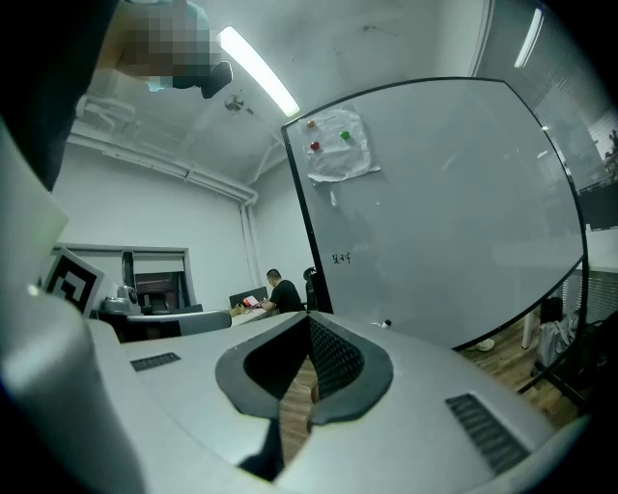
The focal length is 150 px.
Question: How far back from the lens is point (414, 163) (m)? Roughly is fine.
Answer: Around 0.32 m.

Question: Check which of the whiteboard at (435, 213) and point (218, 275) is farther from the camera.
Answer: I think point (218, 275).

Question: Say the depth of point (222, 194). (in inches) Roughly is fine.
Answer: 100 in or so.

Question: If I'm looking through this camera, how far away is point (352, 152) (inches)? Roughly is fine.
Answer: It's 15 in away.

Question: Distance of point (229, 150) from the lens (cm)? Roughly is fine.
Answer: Its depth is about 229 cm.

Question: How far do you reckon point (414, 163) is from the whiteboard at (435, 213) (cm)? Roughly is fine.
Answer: Looks like 15 cm.

